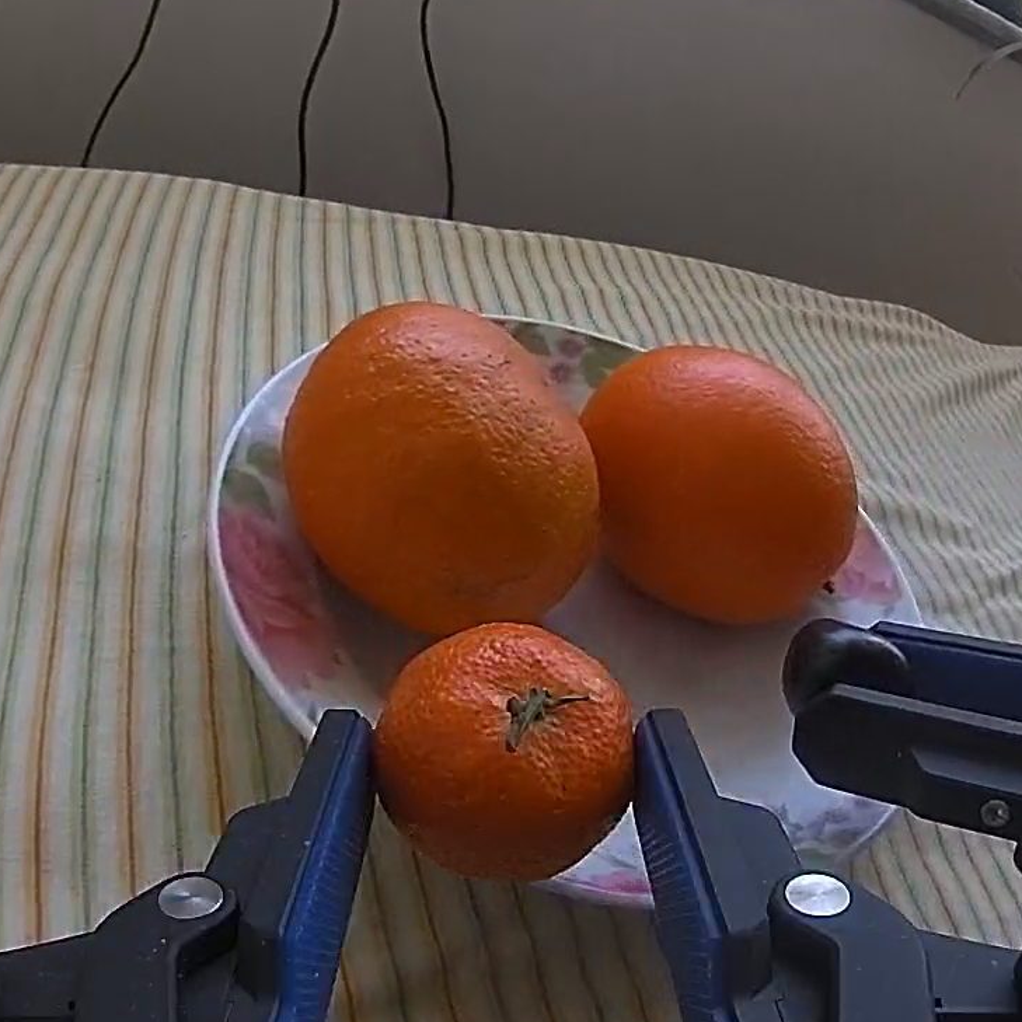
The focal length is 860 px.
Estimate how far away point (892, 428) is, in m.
0.35
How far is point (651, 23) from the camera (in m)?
0.45
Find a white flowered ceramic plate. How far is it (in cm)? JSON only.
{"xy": [247, 546], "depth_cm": 16.9}
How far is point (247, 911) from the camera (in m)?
0.07
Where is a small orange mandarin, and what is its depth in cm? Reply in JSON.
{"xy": [505, 750], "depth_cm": 10.4}
